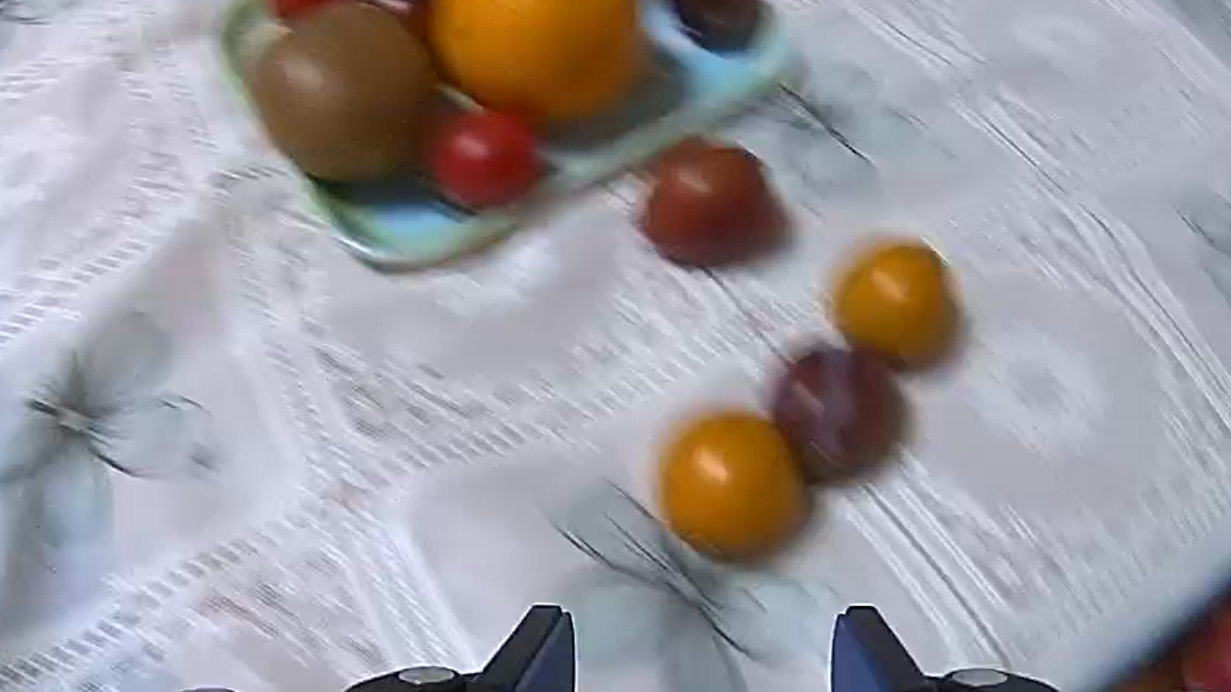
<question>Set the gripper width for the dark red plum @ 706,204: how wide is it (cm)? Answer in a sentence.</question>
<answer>The dark red plum @ 706,204 has a width of 4.4 cm.</answer>
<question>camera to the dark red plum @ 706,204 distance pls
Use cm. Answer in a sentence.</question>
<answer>From the viewpoint of this photo, the dark red plum @ 706,204 is 30.2 cm away.</answer>
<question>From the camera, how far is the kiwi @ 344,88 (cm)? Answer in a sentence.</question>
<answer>The estimated depth of the kiwi @ 344,88 from the camera is 28.3 cm.</answer>
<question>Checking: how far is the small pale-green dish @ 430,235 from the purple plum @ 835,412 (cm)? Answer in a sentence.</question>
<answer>The estimated distance from the purple plum @ 835,412 to the small pale-green dish @ 430,235 is 13.7 cm.</answer>
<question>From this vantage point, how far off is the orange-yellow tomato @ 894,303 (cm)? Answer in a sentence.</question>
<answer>The orange-yellow tomato @ 894,303 is at a depth of 29.0 cm.</answer>
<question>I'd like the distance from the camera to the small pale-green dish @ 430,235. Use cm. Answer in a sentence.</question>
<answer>Relative to the camera, the small pale-green dish @ 430,235 sits at a depth of 30.7 cm.</answer>
